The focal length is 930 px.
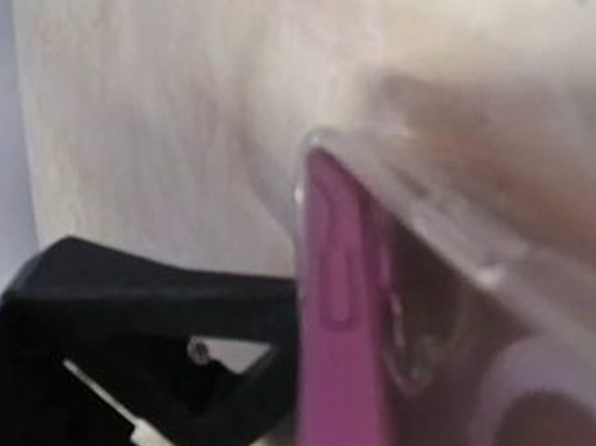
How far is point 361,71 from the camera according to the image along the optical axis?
0.15 meters

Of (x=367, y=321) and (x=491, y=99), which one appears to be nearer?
(x=367, y=321)

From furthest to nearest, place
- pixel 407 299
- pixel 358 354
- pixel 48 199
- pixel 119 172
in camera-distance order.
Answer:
pixel 48 199 → pixel 119 172 → pixel 407 299 → pixel 358 354

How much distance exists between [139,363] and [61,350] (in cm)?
1.8

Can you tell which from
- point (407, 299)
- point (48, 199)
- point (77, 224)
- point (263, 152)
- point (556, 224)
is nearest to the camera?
point (556, 224)

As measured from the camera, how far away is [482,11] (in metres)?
0.12

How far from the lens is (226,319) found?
0.17m

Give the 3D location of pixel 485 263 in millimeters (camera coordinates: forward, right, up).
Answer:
(120, 25, -5)

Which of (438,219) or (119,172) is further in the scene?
(119,172)

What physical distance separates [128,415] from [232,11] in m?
0.10

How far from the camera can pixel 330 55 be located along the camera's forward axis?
16.1cm

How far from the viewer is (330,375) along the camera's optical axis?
8.4cm

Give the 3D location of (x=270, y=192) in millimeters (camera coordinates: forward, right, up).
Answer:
(200, -6, 7)

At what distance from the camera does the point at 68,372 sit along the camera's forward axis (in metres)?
0.21

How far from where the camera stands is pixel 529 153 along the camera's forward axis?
0.371 ft

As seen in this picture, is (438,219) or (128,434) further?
(128,434)

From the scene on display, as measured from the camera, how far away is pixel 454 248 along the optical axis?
124mm

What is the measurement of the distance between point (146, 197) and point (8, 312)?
0.11 meters

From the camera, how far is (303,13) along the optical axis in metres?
0.17

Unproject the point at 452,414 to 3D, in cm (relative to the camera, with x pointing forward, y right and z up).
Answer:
(13.9, 2.4, -2.9)

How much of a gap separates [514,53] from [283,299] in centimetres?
6.9

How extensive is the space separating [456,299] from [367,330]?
0.04 meters

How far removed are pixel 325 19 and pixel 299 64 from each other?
0.01 metres
